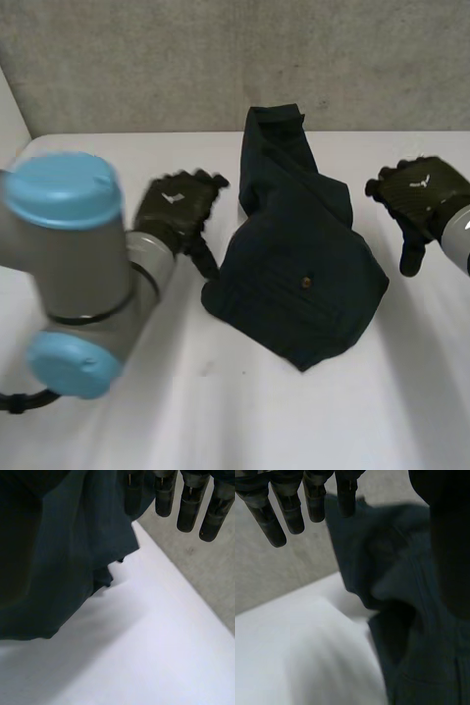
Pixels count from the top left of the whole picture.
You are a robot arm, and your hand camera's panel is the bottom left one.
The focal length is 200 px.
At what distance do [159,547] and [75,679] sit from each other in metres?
0.505

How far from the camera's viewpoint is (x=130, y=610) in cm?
46.8

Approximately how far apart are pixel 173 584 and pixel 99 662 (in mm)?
350

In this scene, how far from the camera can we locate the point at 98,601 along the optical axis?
434 millimetres

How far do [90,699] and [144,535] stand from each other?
1.701 feet

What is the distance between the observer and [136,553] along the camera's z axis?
0.590 meters

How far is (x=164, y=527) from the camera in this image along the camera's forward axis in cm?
65.5

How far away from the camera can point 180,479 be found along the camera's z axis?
591 mm

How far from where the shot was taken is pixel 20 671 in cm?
29.9

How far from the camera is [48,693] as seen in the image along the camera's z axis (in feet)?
0.987

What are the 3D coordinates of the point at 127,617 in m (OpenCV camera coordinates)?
(0.024, 0.069, 0.453)

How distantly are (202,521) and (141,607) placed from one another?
1.090 ft

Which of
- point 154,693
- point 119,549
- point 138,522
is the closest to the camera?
point 119,549

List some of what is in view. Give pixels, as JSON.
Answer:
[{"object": "shorts", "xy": [52, 551]}]

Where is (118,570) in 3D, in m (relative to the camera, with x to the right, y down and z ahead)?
(0.002, -0.045, 0.514)

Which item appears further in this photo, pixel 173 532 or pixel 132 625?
pixel 173 532

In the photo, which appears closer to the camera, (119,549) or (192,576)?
(119,549)

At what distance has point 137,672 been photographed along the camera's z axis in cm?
39.0
